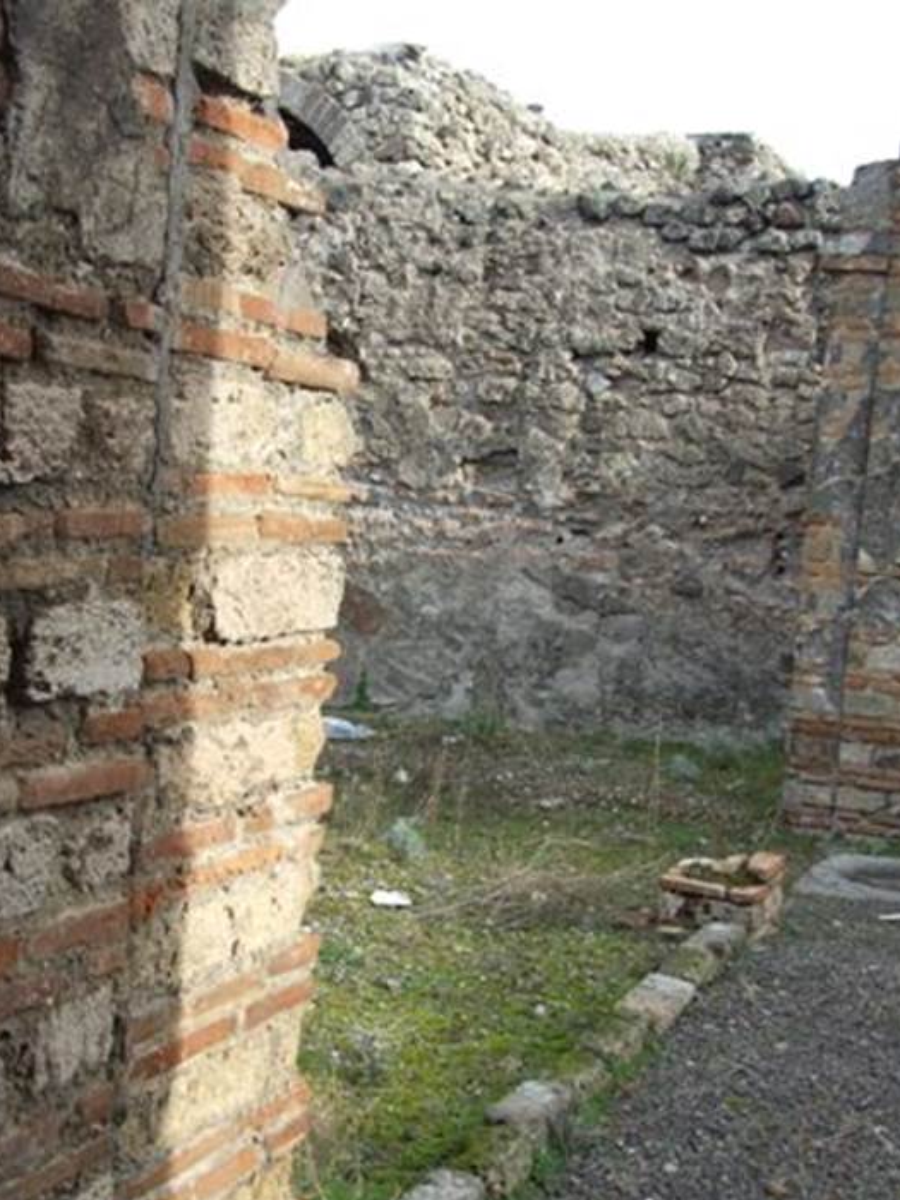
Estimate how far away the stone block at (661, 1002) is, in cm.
510.9
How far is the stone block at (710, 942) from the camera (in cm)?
579.7
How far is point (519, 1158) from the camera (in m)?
3.84
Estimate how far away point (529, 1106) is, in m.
4.12
